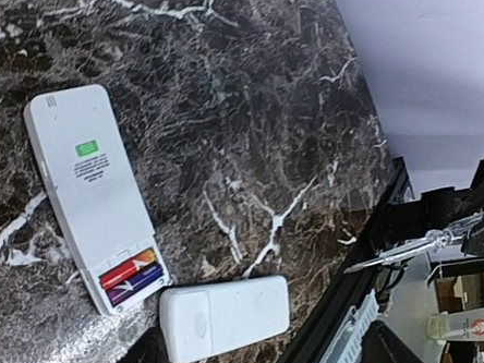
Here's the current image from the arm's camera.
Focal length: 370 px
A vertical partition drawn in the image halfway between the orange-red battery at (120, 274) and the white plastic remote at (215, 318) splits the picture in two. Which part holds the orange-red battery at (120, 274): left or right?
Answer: Left
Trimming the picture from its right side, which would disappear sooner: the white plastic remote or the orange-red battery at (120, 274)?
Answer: The white plastic remote
